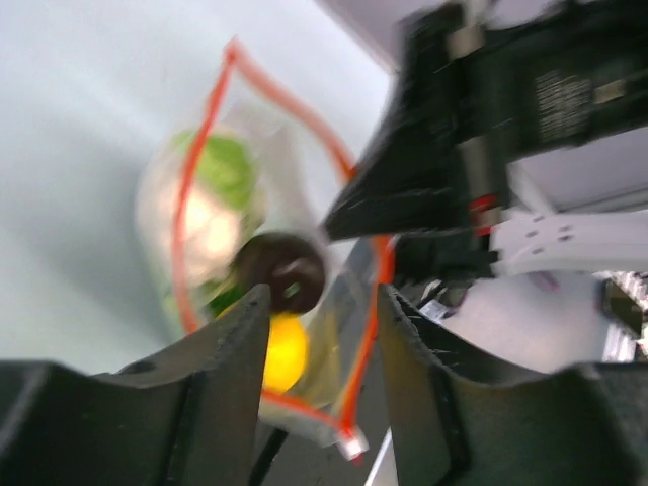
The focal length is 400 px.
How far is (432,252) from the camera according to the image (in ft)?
1.574

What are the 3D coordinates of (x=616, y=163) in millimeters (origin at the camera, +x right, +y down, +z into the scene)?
(461, -132, 625)

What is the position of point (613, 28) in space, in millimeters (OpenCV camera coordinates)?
(113, -86, 155)

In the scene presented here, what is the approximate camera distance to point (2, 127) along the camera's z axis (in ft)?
1.183

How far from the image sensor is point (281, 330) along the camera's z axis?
0.958 feet

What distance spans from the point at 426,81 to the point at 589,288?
757mm

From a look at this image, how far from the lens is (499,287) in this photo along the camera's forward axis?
2.075 ft

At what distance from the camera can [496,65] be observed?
16.0cm

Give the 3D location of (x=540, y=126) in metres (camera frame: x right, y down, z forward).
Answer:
(0.093, -0.052, 0.171)

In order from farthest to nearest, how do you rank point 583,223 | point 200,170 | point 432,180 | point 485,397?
1. point 583,223
2. point 200,170
3. point 432,180
4. point 485,397

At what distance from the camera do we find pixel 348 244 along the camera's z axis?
0.517 m

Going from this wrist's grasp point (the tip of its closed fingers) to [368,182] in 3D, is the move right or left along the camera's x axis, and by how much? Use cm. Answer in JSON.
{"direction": "right", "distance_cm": 2.3}

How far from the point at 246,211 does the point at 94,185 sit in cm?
21.1

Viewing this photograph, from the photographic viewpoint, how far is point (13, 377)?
1.34 inches

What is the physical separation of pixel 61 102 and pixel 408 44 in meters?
0.375

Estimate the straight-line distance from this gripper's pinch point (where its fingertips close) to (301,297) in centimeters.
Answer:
11.9

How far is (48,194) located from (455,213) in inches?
14.55

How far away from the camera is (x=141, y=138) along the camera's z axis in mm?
417

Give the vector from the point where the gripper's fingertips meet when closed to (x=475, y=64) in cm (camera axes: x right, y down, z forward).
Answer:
(6.2, -9.2, 1.0)

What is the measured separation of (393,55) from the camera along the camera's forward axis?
0.638 metres

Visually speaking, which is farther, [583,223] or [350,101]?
[350,101]

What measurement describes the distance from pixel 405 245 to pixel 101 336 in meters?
0.363

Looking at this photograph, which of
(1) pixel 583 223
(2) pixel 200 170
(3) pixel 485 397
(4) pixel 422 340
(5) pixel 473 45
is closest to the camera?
(3) pixel 485 397

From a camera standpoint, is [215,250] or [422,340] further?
[215,250]

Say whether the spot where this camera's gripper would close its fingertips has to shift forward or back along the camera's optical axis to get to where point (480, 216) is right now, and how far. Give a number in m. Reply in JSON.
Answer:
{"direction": "forward", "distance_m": 0.037}

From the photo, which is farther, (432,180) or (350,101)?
(350,101)

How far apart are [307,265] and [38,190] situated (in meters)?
0.283
